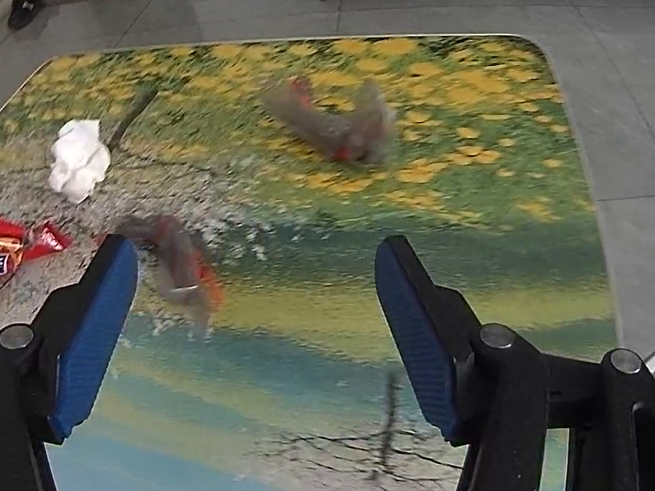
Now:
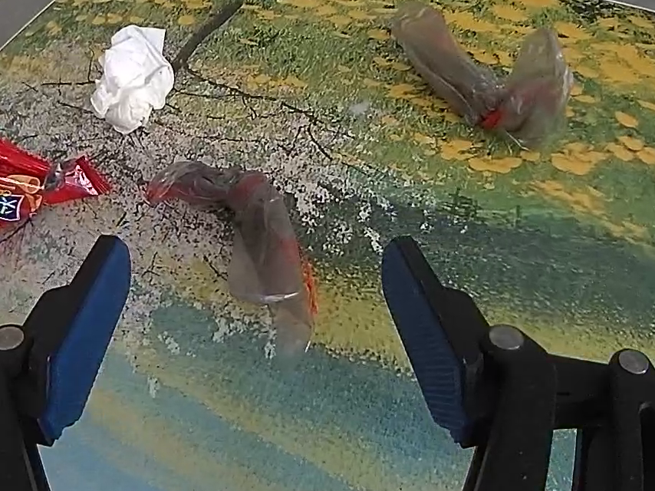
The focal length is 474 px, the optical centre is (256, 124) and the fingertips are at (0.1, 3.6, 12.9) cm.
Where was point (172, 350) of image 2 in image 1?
[126, 346]
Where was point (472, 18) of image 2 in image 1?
[339, 75]
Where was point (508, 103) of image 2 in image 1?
[350, 140]
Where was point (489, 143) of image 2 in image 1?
[346, 171]
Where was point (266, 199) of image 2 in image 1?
[176, 233]
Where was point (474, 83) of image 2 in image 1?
[324, 128]
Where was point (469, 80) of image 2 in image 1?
[320, 127]
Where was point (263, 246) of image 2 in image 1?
[177, 266]
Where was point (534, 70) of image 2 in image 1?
[367, 111]
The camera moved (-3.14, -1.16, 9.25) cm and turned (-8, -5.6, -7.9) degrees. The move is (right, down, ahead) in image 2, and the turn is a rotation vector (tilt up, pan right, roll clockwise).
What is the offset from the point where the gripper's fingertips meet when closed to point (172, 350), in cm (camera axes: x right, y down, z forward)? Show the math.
Match in image 1: (126, 346)
Lens distortion: too large to triangulate
Estimated depth ~ 18.7 cm
Right of the camera ~ -3.6 cm
Down from the camera ~ 9.8 cm
From the fingertips = (right, down, depth) - fingertips = (-3.6, 9.8, 18.7) - (0.1, 3.6, 12.9) = (-3.7, 6.2, 5.8) cm
Between the fingers? no
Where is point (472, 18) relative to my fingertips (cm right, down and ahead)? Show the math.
Match in image 1: (339, 75)
Lens distortion: too large to triangulate
Estimated depth ~ 31.0 cm
Right of the camera ~ 15.6 cm
Down from the camera ~ -7.7 cm
From the fingertips = (right, down, depth) - fingertips = (15.6, -7.7, 31.0) - (0.1, 3.6, 12.9) = (15.5, -11.3, 18.1) cm
Between the fingers? no
